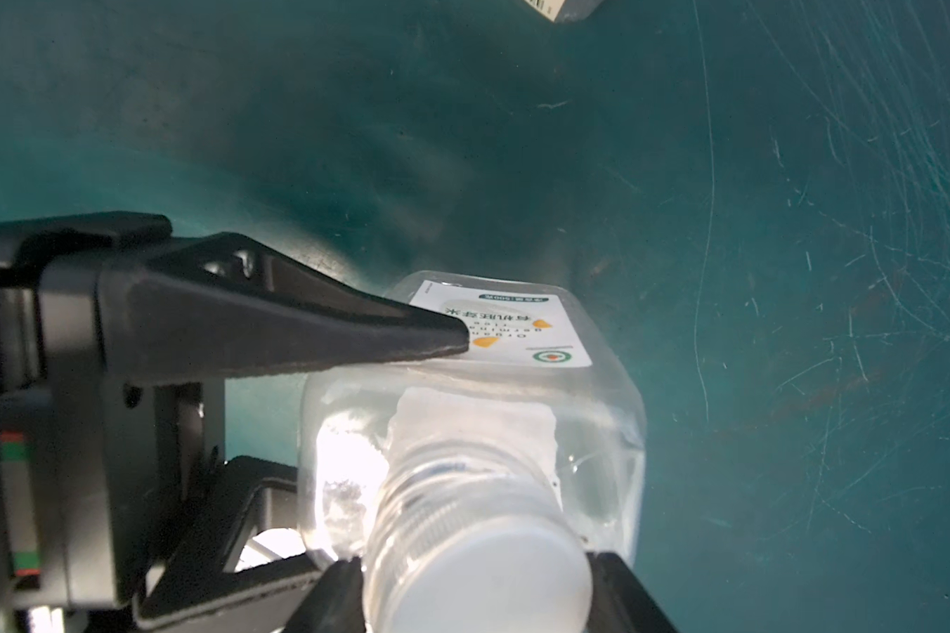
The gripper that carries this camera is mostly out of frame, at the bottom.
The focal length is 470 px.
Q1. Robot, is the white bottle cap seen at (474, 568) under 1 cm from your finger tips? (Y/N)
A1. N

